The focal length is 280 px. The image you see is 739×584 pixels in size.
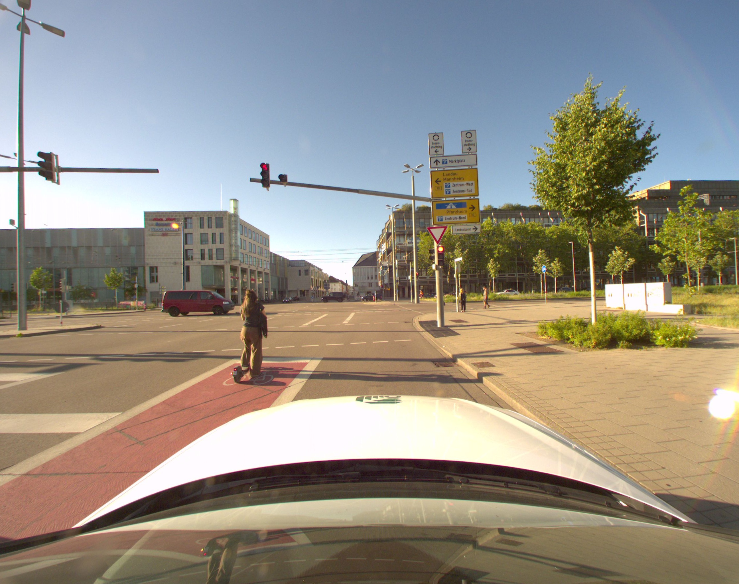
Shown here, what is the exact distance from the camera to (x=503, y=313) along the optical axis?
51.5 feet

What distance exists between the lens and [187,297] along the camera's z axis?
885 inches

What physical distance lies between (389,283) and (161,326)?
55.3 m

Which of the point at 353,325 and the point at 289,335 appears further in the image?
the point at 353,325

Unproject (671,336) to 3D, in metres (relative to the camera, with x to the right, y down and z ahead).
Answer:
(6.26, 0.96, 5.84)

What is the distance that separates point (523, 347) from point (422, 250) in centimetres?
5394

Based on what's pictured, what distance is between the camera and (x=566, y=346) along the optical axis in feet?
21.1

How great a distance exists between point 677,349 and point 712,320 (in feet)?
15.2

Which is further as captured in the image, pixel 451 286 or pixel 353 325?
pixel 451 286

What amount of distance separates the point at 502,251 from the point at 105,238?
8350 cm

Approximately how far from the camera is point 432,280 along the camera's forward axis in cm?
6626

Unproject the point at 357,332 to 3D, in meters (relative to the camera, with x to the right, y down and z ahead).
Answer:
(-0.62, 1.54, 10.22)

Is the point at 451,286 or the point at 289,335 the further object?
the point at 451,286

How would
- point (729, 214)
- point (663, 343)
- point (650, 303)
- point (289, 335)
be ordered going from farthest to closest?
point (729, 214) > point (650, 303) > point (289, 335) > point (663, 343)

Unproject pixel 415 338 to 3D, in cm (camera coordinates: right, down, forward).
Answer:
(132, 152, 889)

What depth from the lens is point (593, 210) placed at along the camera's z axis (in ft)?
24.1

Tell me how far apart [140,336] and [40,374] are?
5.38 m

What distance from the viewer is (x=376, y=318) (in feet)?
50.6

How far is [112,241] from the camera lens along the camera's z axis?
5979 cm

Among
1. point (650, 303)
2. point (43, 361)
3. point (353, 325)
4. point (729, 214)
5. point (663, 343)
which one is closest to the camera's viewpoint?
point (663, 343)

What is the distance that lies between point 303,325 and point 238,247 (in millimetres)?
58293

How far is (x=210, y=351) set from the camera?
7.36m

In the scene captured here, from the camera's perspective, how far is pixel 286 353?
22.9 feet
